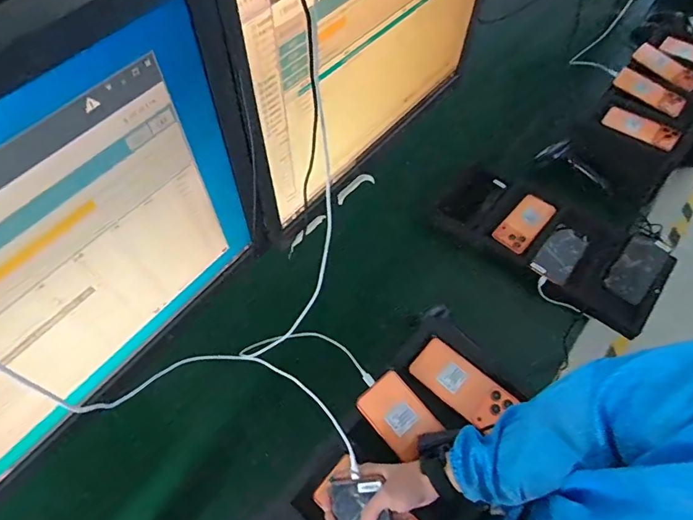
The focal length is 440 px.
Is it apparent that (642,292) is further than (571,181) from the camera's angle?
No

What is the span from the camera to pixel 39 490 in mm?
673

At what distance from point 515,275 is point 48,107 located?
856 millimetres

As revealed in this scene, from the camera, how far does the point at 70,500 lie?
2.264 ft

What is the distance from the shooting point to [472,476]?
19.71 inches

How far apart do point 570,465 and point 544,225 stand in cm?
63.2

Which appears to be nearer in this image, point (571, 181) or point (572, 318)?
point (572, 318)

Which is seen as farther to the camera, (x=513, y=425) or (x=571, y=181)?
(x=571, y=181)

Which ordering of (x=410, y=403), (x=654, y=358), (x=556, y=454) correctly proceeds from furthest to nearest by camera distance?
(x=410, y=403), (x=556, y=454), (x=654, y=358)

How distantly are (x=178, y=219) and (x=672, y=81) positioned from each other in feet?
3.802

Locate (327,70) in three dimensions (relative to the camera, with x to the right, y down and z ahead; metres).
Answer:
(-0.016, -0.159, 0.370)

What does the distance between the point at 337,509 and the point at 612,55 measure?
1124 mm

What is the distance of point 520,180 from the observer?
1.011 metres

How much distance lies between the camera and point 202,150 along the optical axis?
313 millimetres

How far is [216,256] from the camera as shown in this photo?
41.7 centimetres

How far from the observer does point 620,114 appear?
3.048ft

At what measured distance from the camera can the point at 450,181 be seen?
102.4 centimetres

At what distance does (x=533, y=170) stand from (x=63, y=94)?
0.980 meters

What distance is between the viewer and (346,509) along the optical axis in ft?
1.845

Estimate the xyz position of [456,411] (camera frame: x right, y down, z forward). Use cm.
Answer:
(16.4, 22.6, 66.3)

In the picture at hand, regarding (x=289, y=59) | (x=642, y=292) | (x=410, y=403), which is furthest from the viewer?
(x=642, y=292)

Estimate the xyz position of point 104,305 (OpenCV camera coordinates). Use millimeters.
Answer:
(-183, 35, 335)

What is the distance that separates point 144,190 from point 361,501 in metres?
0.468
